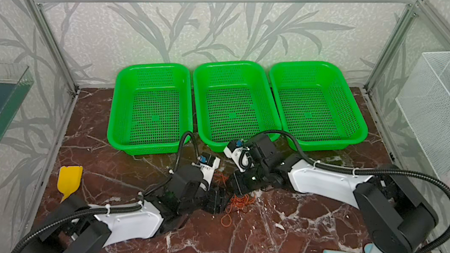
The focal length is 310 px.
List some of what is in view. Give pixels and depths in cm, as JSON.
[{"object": "orange cable", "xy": [251, 209], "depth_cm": 92.0}]
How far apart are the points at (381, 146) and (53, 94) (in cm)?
117.8
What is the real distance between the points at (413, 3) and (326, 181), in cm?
74.4
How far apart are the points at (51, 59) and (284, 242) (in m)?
0.986
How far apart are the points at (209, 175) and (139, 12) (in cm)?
58.9
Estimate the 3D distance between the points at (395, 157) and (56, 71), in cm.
124.4
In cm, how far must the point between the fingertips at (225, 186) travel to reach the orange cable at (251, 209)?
10.4
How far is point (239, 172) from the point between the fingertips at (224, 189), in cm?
8.8
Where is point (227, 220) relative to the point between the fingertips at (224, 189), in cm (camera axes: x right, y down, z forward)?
0.8, 9.3, 0.9
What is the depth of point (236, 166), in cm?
84.2
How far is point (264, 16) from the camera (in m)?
1.050
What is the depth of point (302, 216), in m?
0.906
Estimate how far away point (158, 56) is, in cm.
117.0
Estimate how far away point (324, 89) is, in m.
1.217
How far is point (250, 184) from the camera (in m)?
0.812
